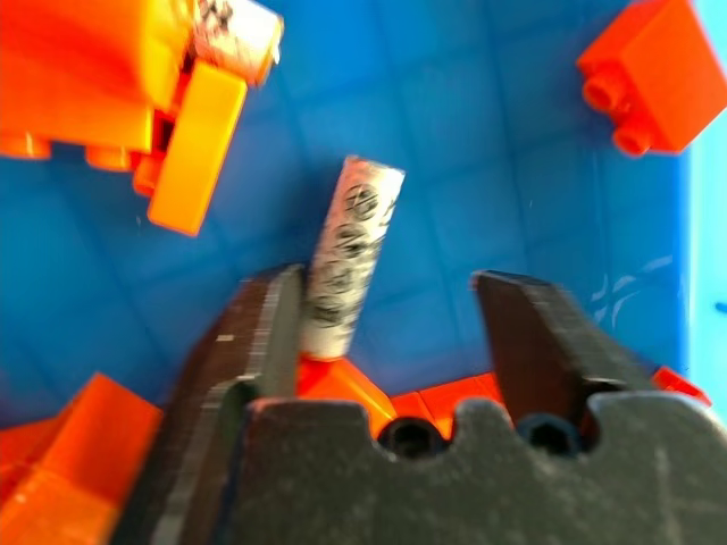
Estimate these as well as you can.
Q1. In terms of depth, which comes first from the camera: pixel (x=696, y=388) or the blue bin at (x=454, y=148)?
A1. the blue bin at (x=454, y=148)

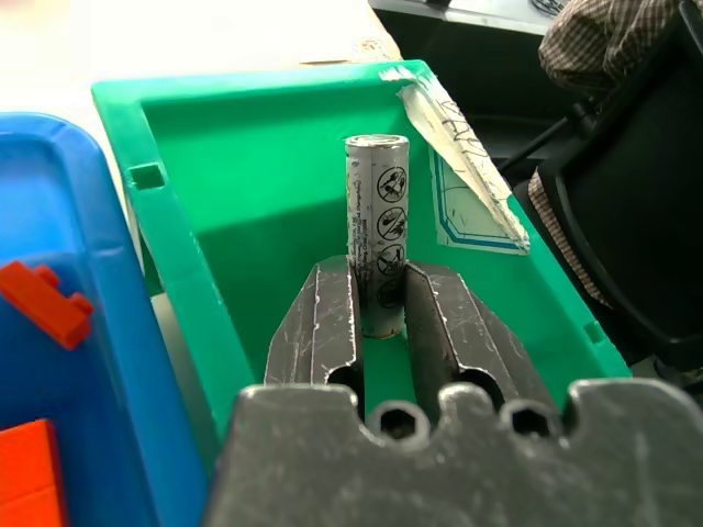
Q2. In terms of depth, which comes first from the camera: pixel (x=302, y=317) or the white label at (x=467, y=192)?
A2. pixel (x=302, y=317)

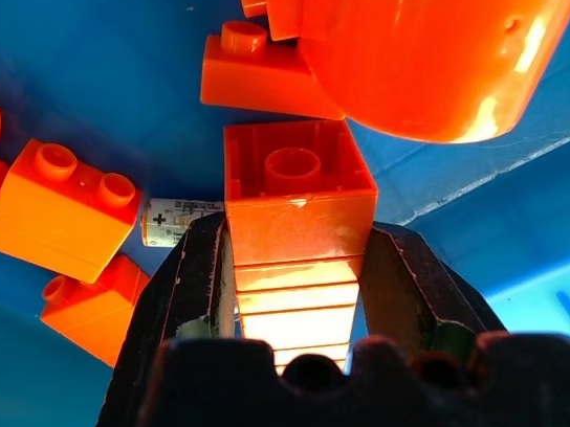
Q3. In terms of depth, which comes first from the camera: the square orange brick at (x=299, y=195) or the battery at (x=170, y=223)?
A3. the square orange brick

